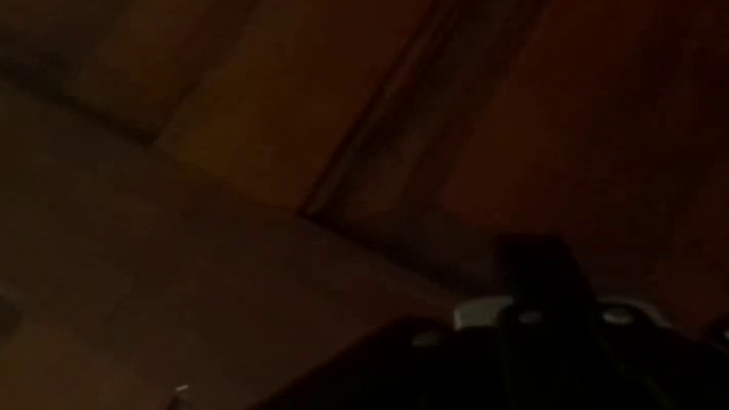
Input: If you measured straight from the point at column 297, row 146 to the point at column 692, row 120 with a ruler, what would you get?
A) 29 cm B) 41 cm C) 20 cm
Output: C) 20 cm
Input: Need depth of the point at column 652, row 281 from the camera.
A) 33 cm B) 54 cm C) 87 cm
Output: A) 33 cm
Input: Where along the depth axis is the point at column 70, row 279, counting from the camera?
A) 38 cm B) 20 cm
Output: A) 38 cm
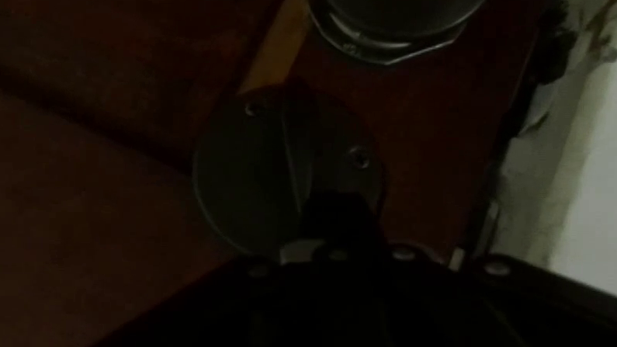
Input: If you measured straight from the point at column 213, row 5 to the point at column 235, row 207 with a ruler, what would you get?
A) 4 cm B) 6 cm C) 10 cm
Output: C) 10 cm
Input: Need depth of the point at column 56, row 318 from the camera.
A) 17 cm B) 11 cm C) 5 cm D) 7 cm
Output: A) 17 cm
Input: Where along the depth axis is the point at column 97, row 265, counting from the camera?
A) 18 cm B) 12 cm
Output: A) 18 cm
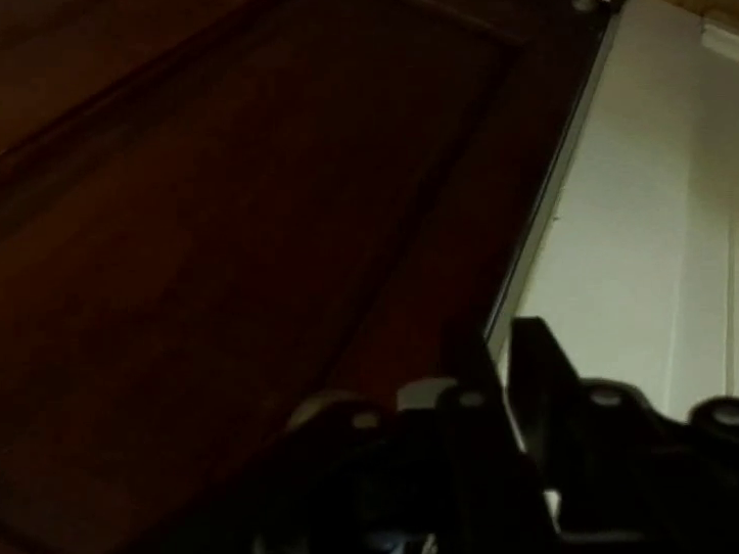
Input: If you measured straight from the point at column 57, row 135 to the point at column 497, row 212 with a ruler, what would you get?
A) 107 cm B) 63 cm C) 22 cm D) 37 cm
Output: D) 37 cm
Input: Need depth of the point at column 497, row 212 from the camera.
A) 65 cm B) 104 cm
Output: A) 65 cm
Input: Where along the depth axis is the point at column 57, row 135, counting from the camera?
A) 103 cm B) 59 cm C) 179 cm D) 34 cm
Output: B) 59 cm
